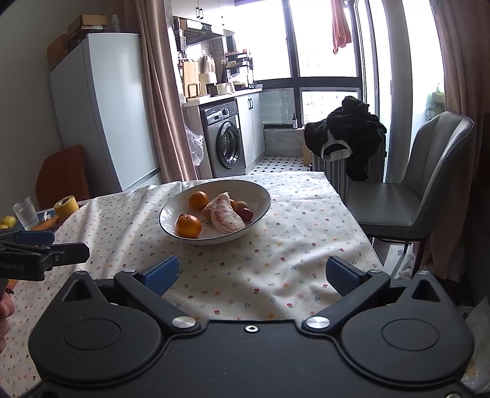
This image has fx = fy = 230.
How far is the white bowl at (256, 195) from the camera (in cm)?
39.9
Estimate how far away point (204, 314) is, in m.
0.247
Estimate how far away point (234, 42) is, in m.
2.449
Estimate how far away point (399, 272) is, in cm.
112.4
